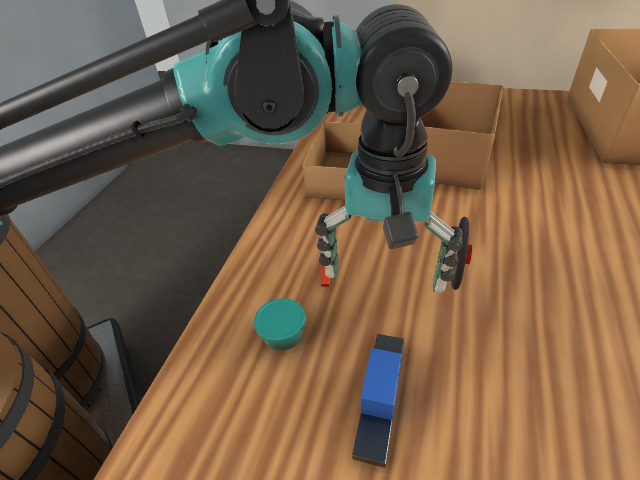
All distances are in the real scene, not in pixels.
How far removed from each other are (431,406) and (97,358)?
3.764 feet

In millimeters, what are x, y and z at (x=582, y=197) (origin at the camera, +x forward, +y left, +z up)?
(1047, -654, 106)

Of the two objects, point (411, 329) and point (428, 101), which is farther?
point (411, 329)

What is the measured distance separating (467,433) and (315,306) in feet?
1.150

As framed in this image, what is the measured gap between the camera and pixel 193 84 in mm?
317

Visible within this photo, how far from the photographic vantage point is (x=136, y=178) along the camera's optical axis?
104.03 inches

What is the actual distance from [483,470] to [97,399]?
48.52 inches

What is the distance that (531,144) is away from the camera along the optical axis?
1.246 m

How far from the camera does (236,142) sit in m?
2.869

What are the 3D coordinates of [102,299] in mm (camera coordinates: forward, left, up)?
(1900, 983, -269)

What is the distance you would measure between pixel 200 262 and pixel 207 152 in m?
1.068

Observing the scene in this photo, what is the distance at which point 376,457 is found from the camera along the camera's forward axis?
612mm

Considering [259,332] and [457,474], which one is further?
[259,332]

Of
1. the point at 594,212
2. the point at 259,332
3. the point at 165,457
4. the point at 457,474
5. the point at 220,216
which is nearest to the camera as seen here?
the point at 457,474

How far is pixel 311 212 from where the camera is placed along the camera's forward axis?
3.524 feet

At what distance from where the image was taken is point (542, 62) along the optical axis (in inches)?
65.53

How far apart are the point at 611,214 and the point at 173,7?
2.391 metres

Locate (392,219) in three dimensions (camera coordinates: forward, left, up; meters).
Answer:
(0.348, -0.060, 0.017)

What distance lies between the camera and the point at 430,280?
878 mm

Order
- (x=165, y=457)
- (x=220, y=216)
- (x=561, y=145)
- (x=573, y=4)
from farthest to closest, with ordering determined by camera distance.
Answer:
(x=220, y=216) > (x=573, y=4) > (x=561, y=145) > (x=165, y=457)

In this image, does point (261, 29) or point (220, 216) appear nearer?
point (261, 29)

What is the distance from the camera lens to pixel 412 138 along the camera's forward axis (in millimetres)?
334

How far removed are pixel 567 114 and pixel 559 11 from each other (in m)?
0.468
